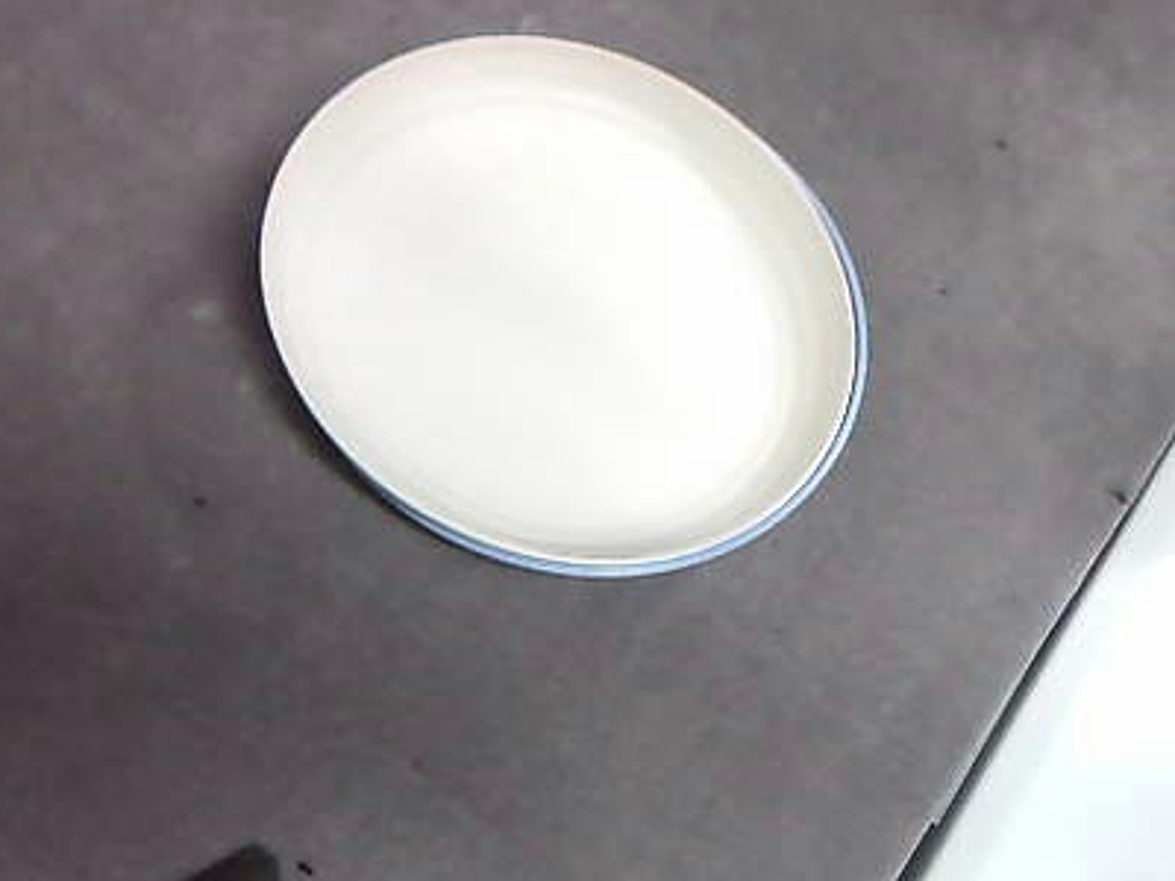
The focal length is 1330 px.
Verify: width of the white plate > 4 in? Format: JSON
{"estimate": true}
